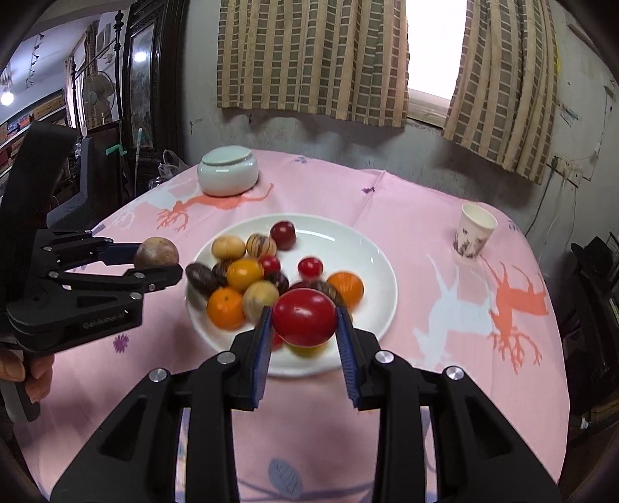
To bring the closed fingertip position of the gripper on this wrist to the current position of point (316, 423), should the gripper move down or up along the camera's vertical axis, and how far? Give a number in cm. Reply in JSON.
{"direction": "down", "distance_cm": 12.2}

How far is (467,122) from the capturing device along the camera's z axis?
0.616 m

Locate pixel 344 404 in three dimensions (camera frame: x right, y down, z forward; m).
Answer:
(0.036, 0.146, 0.194)

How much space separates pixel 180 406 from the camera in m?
0.061

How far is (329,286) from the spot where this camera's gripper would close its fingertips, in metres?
0.106

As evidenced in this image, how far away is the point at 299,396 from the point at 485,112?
0.957m

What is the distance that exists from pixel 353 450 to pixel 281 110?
1.178 metres

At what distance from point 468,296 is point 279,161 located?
541mm

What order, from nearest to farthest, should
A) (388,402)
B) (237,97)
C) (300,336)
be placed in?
1. (388,402)
2. (300,336)
3. (237,97)

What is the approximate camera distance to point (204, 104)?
1.123 metres

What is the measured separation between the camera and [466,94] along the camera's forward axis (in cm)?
55.0

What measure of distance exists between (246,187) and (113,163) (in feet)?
5.214

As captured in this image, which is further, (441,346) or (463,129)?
(463,129)

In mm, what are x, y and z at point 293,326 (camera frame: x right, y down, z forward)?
(-6, 34, 105)

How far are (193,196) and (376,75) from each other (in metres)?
0.751

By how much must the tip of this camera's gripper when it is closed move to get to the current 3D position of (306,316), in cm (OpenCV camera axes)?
(-0.1, -0.7, -2.3)

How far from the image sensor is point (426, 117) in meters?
0.758

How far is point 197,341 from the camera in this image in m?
0.233

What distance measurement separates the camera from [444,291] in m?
0.300

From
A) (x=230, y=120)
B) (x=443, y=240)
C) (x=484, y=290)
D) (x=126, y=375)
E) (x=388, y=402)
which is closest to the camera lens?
(x=388, y=402)

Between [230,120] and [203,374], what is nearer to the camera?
[203,374]

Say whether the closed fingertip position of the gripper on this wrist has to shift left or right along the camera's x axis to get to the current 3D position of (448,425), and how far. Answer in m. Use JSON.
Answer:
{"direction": "right", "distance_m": 0.040}

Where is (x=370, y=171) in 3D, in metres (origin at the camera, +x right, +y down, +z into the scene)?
(0.170, -0.215, 0.593)

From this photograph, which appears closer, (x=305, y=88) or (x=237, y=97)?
(x=305, y=88)

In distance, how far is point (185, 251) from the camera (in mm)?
340

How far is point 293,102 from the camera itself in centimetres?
92.1

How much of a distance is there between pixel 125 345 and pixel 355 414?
10.75 inches
